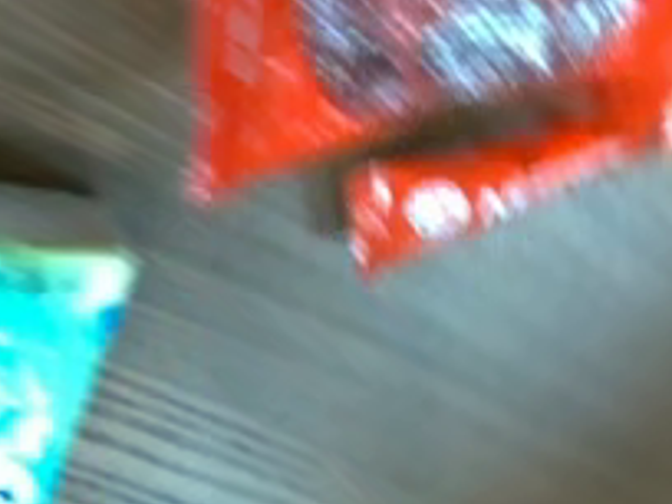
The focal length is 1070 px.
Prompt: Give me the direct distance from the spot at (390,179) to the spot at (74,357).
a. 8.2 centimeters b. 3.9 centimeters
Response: a

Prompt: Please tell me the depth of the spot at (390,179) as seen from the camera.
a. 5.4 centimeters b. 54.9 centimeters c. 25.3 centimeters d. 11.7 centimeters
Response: c

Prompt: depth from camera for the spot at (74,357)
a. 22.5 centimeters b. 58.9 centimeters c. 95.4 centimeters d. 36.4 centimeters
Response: a

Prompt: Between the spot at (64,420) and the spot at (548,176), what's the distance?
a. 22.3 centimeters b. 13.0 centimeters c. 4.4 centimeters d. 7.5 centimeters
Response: b

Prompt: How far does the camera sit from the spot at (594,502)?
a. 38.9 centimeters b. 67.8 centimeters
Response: a

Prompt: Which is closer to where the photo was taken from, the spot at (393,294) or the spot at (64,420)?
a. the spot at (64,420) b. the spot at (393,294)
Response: a

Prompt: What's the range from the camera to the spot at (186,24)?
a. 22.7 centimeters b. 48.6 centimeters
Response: a

